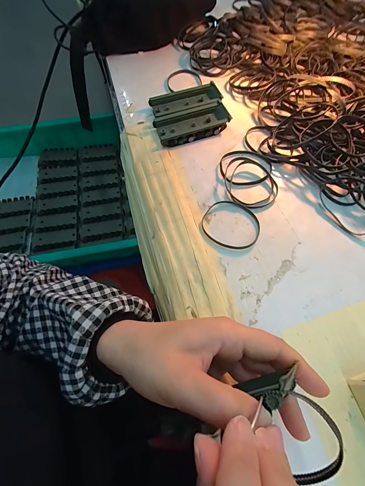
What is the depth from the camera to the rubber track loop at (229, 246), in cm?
29.0
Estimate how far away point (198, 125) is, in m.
0.35
